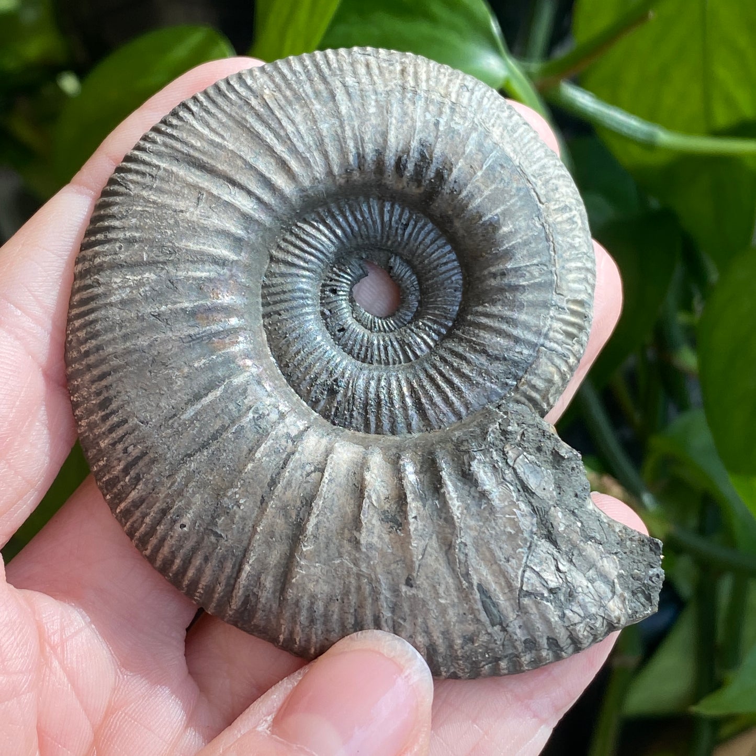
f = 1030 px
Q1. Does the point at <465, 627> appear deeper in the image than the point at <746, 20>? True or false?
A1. False.

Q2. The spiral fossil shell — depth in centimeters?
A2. ~13.4 cm.

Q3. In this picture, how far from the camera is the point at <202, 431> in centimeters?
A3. ~12.5 cm.

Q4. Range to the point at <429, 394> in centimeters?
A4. ~13.3 cm.

